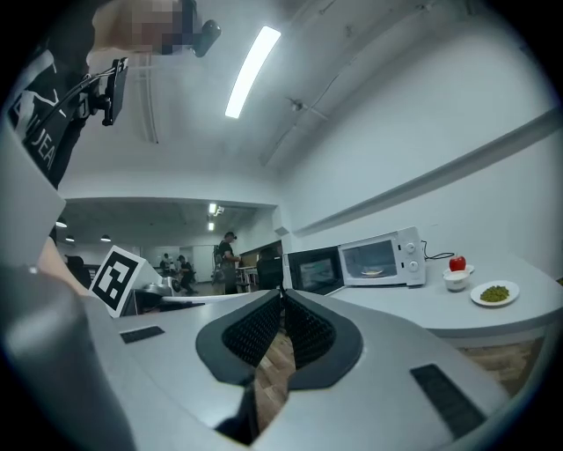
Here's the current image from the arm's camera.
The estimated depth of the plate at (370, 273) from the camera is 0.59m.
From where the picture was taken, the surface at (347, 260) is about 0.77m away.
The surface at (181, 125) and the surface at (342, 293) differ in depth, and the closer of them is the surface at (342, 293).
